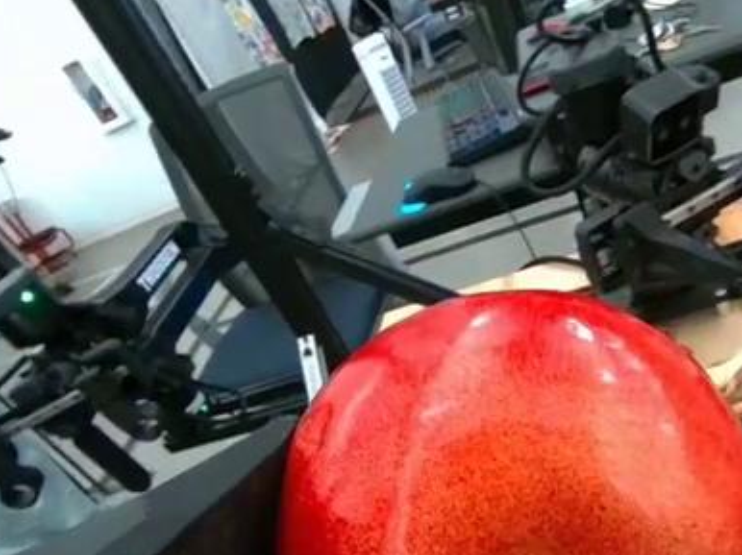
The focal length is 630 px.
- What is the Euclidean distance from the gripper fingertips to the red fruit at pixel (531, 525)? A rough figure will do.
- about 34 mm
